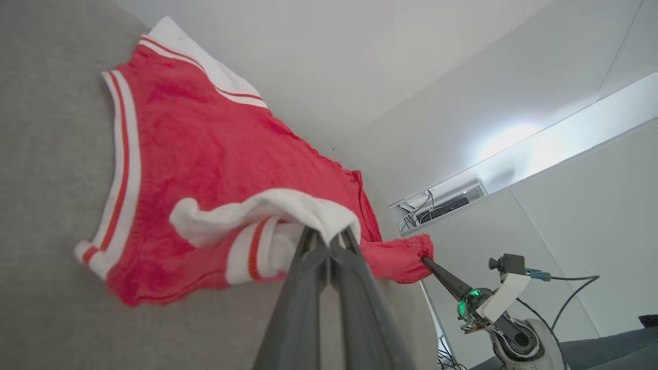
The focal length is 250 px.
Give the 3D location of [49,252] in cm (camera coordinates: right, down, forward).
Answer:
(-14.0, 3.8, 11.9)

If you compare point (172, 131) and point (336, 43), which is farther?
point (336, 43)

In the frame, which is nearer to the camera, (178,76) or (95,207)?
(95,207)

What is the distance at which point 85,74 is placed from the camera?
177 mm

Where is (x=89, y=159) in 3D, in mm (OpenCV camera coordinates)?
(-150, -11, 153)

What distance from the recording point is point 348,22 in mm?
494

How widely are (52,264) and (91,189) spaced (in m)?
0.05

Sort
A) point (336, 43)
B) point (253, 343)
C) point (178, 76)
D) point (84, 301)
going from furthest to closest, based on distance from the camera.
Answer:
point (336, 43), point (178, 76), point (253, 343), point (84, 301)

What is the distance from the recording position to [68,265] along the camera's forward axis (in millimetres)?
123

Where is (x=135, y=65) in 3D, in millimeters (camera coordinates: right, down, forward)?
(-169, -99, 217)

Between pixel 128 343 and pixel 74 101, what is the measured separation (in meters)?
0.16

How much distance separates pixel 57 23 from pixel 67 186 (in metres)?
0.14

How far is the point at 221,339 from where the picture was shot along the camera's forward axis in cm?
16.5

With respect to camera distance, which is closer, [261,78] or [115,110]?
[115,110]

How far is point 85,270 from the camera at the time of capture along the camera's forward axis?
0.419 ft

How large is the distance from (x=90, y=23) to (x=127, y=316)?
0.24m

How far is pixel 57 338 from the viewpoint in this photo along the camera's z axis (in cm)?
10.8

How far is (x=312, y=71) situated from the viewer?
1.881 ft

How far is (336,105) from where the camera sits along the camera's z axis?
67.6 cm

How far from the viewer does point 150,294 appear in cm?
14.3

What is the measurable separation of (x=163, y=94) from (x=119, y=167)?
9.3 cm

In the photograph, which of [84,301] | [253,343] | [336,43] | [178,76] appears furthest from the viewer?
[336,43]
